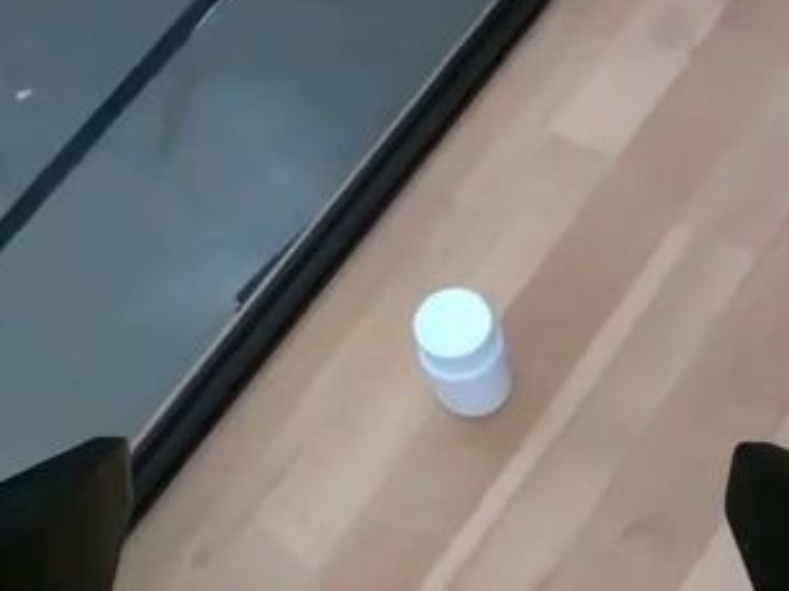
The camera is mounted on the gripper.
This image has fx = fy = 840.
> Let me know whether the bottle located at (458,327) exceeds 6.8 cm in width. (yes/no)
no
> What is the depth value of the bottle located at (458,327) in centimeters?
38 cm
